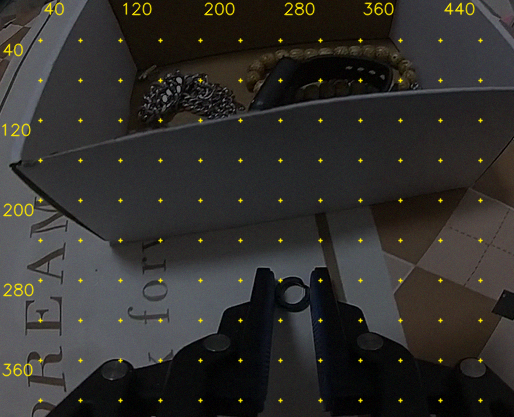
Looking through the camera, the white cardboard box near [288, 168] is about 10.6 cm away.
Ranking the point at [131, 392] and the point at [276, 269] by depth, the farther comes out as the point at [276, 269].
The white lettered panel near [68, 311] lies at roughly 13.4 cm from the camera.
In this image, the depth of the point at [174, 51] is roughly 18.6 cm.
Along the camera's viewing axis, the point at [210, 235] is 14.5 cm out.
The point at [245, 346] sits 8.4 cm from the camera.
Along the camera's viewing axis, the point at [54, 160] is 8.3 cm out.
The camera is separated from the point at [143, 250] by 14.5 cm.
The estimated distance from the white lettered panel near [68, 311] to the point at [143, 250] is 4.9 cm.
